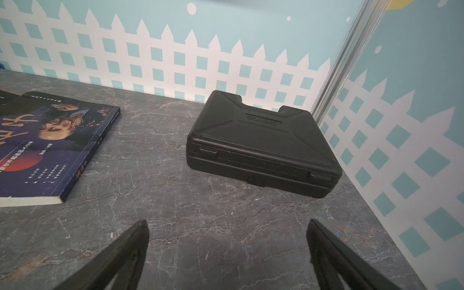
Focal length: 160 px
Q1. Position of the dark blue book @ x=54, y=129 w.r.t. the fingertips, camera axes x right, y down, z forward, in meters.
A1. -0.280, -0.067, 0.165

